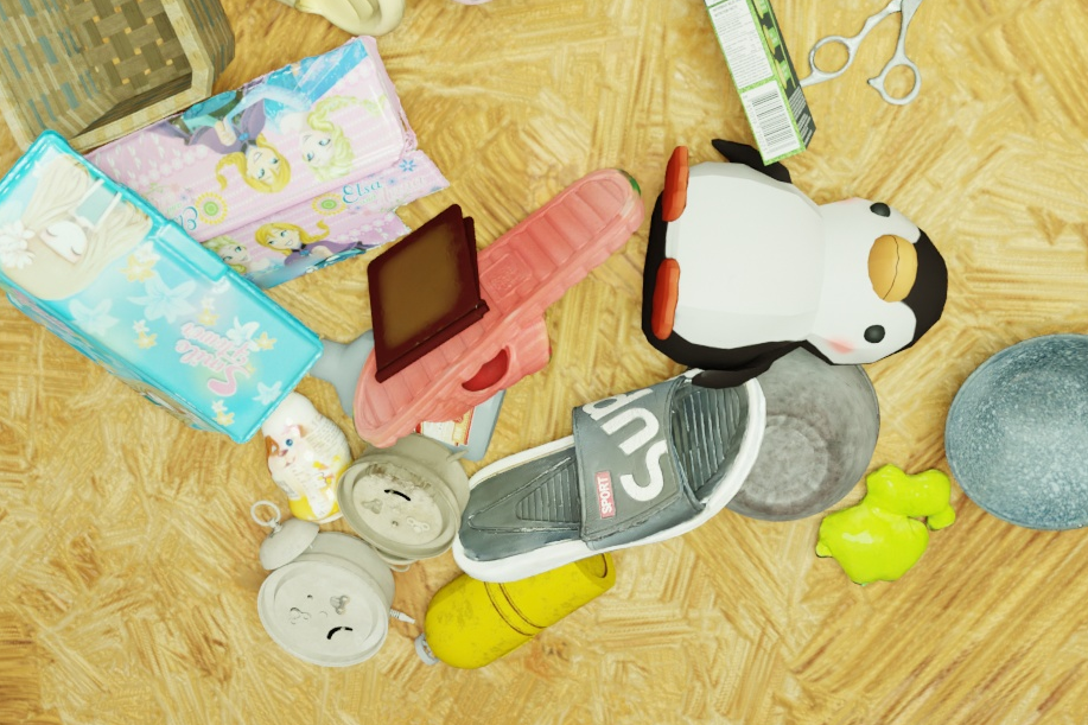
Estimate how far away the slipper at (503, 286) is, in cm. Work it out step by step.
Edges: (369, 443), (639, 187)
Physical size parallel to the image plane ≈ 25.1 cm
Size in the image = √((639 − 369)² + (443 − 187)²) = 372 px
Focal length ≈ 1090 px
Distance = focal length × physical size ÷ size in the image = 1090 × 25.1 ÷ 372 = 73.5 cm
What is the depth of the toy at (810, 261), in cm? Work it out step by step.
Edges: (644, 268), (947, 268)
Physical size parallel to the image plane ≈ 19.5 cm
Size in the image = 947 − 644 = 303 px
Distance = focal length × physical size ÷ size in the image = 1090 × 19.5 ÷ 303 = 70.1 cm
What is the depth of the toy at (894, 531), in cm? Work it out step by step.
Edges: (844, 572), (945, 473)
Physical size parallel to the image plane ≈ 10.0 cm
Size in the image = √((945 − 844)² + (572 − 473)²) = 141 px
Distance = focal length × physical size ÷ size in the image = 1090 × 10.0 ÷ 141 = 77.3 cm
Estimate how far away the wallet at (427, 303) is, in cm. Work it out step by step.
Edges: (454, 204), (378, 381)
Physical size parallel to the image plane ≈ 13.1 cm
Size in the image = √((454 − 378)² + (381 − 204)²) = 193 px
Distance = focal length × physical size ÷ size in the image = 1090 × 13.1 ÷ 193 = 74.0 cm
